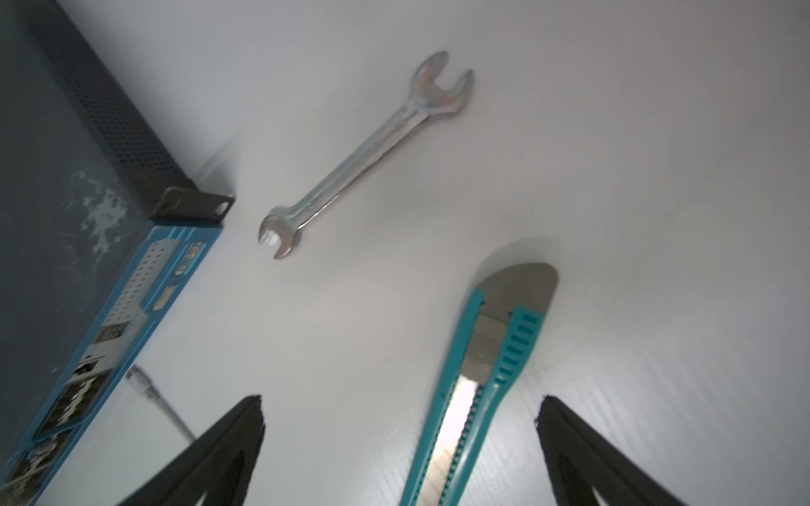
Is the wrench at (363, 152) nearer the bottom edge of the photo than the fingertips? no
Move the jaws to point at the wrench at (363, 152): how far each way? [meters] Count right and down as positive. -0.022, -0.061
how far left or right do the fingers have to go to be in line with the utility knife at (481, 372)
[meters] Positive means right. 0.038
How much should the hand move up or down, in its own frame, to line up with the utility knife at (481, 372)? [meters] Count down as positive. 0.020
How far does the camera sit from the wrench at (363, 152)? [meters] 0.164
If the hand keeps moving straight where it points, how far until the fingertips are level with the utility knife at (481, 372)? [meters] 0.034
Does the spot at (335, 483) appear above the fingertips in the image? no
